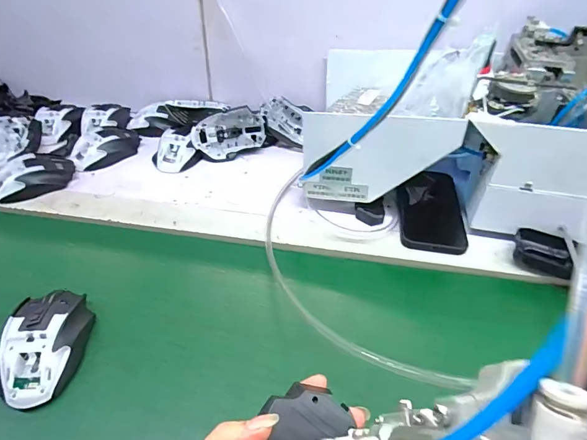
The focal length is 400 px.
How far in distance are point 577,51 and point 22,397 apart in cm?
65.5

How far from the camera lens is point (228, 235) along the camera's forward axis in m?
0.508

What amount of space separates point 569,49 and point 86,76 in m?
1.202

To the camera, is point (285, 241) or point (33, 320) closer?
point (33, 320)

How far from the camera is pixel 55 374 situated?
34.9 cm

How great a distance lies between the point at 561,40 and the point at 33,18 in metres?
1.224

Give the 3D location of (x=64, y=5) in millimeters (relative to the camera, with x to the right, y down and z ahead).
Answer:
(-653, -611, 1102)

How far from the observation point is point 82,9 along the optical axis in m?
1.115

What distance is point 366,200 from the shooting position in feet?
1.709

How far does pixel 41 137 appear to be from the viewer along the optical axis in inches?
25.34

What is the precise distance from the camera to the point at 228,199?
0.562 meters

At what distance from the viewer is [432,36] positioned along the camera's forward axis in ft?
0.884

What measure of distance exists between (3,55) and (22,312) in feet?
3.234

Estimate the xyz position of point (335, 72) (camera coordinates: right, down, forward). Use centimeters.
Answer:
(6.4, -22.9, 62.3)

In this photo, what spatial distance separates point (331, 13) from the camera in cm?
60.6

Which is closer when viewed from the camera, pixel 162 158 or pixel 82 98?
pixel 162 158

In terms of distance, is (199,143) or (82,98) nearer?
(199,143)

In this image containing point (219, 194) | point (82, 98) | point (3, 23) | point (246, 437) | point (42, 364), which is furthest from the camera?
point (82, 98)

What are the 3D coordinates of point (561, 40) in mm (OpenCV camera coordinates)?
(302, -203, 468)

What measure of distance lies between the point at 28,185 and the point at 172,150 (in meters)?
0.205

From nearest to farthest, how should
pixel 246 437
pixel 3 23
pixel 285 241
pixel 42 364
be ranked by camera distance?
1. pixel 246 437
2. pixel 42 364
3. pixel 285 241
4. pixel 3 23

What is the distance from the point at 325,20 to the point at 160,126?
323mm

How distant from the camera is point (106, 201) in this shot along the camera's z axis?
548 millimetres
